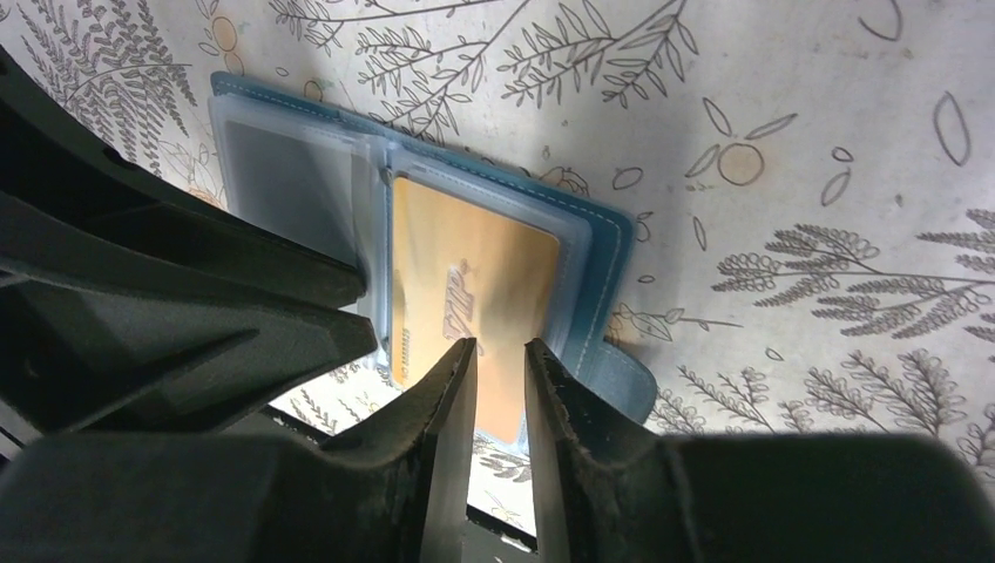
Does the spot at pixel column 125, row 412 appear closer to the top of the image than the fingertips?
no

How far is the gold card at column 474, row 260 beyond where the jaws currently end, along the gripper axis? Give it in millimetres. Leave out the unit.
22

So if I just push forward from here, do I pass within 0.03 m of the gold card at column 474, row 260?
yes

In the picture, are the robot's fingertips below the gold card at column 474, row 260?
yes

